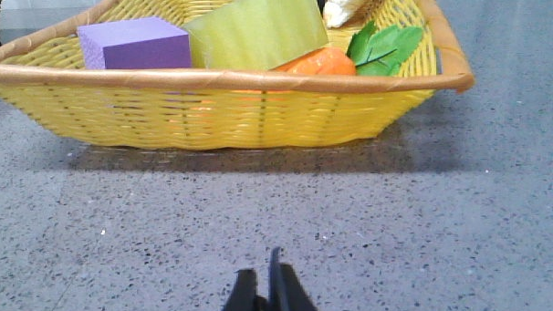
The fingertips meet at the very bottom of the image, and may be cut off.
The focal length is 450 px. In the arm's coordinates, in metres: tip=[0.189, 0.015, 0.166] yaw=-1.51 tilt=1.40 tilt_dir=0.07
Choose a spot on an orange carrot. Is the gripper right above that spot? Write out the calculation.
Orange carrot: at (320, 59)
Going straight down, the gripper lands: below the picture
Offset right in the picture ≈ 0.039 m
Offset up in the picture ≈ 0.228 m
Picture right, in the arm's axes = (cos(yaw), sin(yaw)) = (cos(-1.51), sin(-1.51)) = (0.061, -0.998)
Picture up, in the arm's axes = (-sin(yaw), cos(yaw)) = (0.998, 0.061)
Move = offset right × picture right + offset up × picture up = 0.039 × (0.061, -0.998) + 0.228 × (0.998, 0.061) = (0.230, -0.025) m
Goal = tip + move = (0.189, 0.015) + (0.230, -0.025) = (0.419, -0.010) m
Length of the move = √(0.230² + (-0.025)²) = 0.231 m
Lined up (within 0.02 m)? 0.231 ≥ 0.02, so no
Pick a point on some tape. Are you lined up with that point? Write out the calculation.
Tape: at (256, 26)
Going straight down, the gripper lands: below the picture
Offset right in the picture ≈ -0.003 m
Offset up in the picture ≈ 0.225 m
Picture right, in the arm's axes = (cos(yaw), sin(yaw)) = (cos(-1.51), sin(-1.51)) = (0.061, -0.998)
Picture up, in the arm's axes = (-sin(yaw), cos(yaw)) = (0.998, 0.061)
Move = offset right × picture right + offset up × picture up = -0.003 × (0.061, -0.998) + 0.225 × (0.998, 0.061) = (0.224, 0.017) m
Goal = tip + move = (0.189, 0.015) + (0.224, 0.017) = (0.413, 0.032) m
Length of the move = √(0.224² + 0.017²) = 0.225 m
Lined up (within 0.02 m)? 0.225 ≥ 0.02, so no
